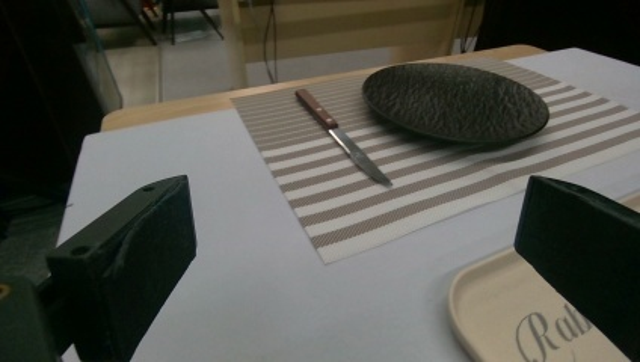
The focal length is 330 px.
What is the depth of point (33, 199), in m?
1.220
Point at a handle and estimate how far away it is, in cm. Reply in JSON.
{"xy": [320, 115], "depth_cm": 37.4}
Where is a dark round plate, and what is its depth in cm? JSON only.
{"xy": [455, 101], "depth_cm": 40.6}
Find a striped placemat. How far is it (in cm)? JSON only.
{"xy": [356, 214], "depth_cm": 26.4}
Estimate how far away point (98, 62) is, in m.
1.407
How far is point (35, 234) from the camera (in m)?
1.118
